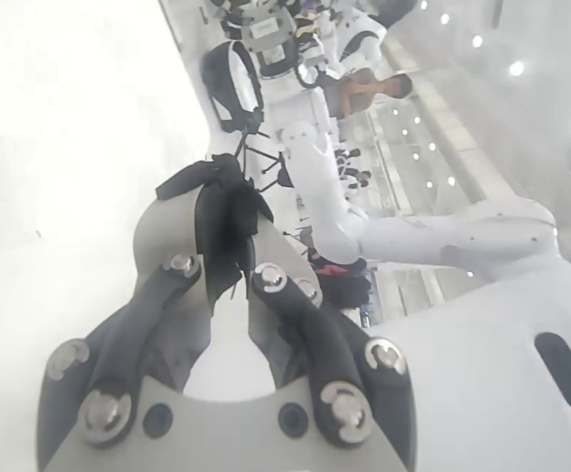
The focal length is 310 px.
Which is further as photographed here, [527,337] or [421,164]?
[421,164]

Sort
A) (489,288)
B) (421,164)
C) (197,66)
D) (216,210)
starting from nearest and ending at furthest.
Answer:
(216,210), (489,288), (197,66), (421,164)

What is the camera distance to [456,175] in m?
5.550

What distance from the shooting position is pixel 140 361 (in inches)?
2.77

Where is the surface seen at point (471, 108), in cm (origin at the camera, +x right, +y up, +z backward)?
(307.3, 220.7, -570.8)

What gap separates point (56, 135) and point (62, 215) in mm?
95

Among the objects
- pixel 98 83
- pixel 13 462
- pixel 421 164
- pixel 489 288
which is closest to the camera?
pixel 13 462

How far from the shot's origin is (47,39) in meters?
0.304

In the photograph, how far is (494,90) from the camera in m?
5.408

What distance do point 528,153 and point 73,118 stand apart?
6173mm

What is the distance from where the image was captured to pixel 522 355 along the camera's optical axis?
0.381 m

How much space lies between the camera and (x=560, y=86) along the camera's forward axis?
14.611 ft

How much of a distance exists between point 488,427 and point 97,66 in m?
0.614

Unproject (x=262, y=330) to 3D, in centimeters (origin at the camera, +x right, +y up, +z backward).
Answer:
(-0.8, -2.6, -9.4)

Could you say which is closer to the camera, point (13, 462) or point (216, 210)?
point (216, 210)

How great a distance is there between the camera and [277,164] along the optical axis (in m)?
3.825

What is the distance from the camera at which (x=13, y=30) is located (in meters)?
0.265

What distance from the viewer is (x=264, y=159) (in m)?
3.637

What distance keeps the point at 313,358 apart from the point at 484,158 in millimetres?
6348

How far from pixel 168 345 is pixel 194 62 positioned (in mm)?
2561

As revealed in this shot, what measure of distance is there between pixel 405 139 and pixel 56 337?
20.989 ft

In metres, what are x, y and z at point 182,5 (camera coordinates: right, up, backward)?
(-0.747, 1.672, -1.997)

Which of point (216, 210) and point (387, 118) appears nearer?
point (216, 210)
